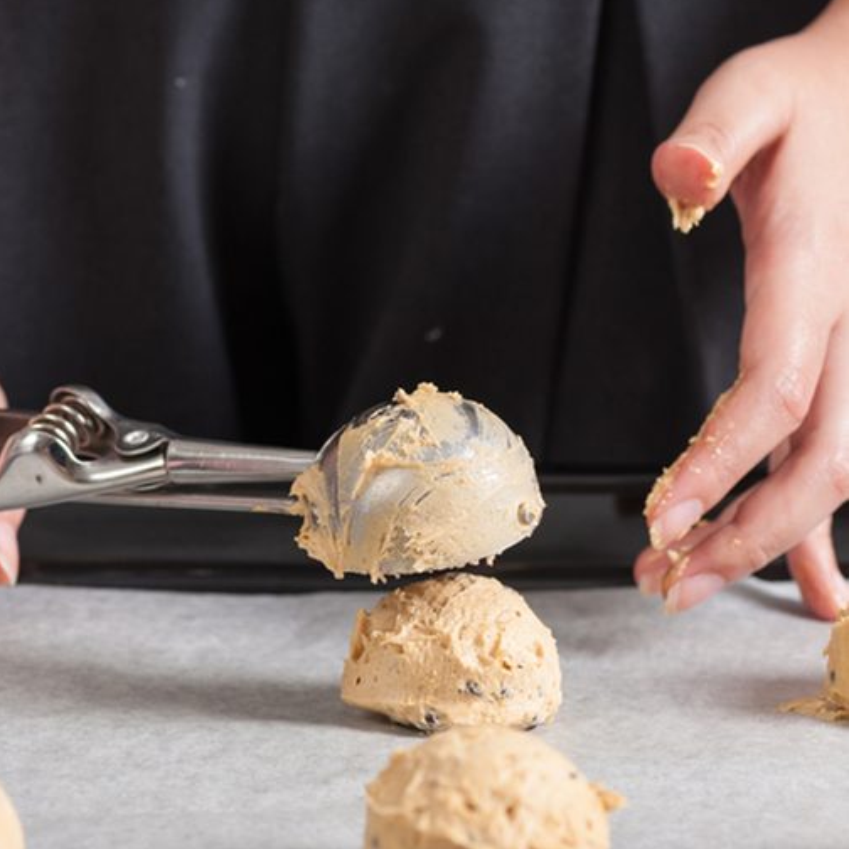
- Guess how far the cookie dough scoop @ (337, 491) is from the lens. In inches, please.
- 25.7 inches
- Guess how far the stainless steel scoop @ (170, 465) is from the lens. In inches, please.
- 26.5 inches
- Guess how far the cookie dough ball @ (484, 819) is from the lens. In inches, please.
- 22.0 inches
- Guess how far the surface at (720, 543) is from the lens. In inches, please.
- 27.1 inches
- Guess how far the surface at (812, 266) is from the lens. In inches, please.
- 27.2 inches
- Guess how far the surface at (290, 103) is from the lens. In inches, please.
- 31.6 inches
